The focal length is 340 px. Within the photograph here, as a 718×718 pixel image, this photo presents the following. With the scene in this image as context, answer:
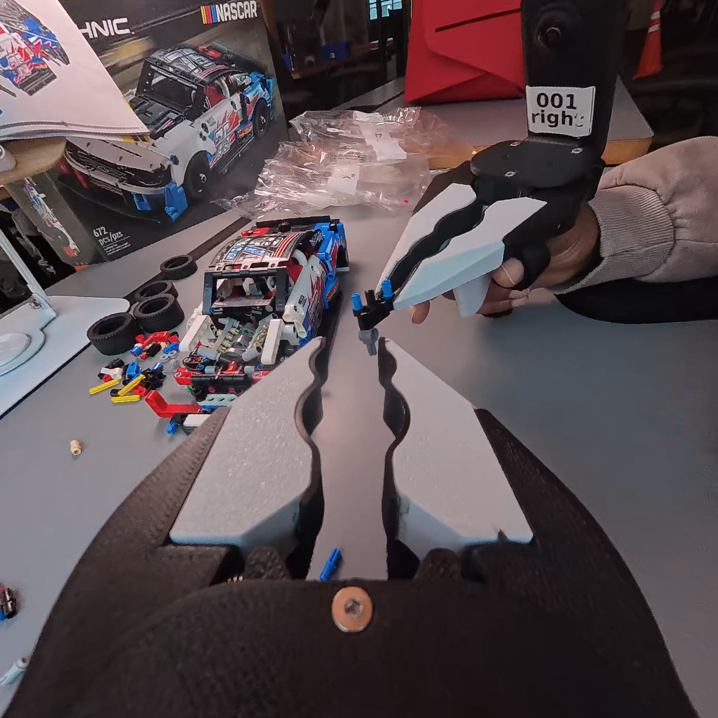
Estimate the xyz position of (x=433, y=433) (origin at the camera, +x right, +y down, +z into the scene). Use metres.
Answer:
(0.019, 0.019, 0.086)

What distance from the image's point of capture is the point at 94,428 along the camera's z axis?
0.264 m

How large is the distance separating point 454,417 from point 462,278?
4.52 inches

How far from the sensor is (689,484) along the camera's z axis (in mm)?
181

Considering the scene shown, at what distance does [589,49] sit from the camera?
0.594ft

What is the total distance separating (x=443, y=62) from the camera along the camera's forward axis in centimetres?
82.0

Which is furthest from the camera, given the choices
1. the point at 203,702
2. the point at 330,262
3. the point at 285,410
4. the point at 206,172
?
the point at 206,172

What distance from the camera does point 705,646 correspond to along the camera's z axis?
13.4 cm

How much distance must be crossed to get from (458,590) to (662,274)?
31.7 centimetres

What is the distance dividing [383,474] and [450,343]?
0.430 ft

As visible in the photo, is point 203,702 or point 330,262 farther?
point 330,262

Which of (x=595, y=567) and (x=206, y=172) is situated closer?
(x=595, y=567)

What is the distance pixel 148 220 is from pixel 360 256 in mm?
348

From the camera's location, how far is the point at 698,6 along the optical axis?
353.7 cm

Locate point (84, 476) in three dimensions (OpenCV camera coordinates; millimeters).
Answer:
(-191, 82, 231)

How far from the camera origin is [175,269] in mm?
429

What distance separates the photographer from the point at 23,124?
0.288 m

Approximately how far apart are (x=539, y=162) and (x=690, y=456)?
0.628ft

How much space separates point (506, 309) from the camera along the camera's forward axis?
27.2cm

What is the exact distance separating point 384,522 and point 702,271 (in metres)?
0.297

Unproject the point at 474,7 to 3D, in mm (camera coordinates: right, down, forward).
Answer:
(234, -717, 746)

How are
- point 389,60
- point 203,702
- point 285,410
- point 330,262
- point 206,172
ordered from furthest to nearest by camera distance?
point 389,60
point 206,172
point 330,262
point 285,410
point 203,702
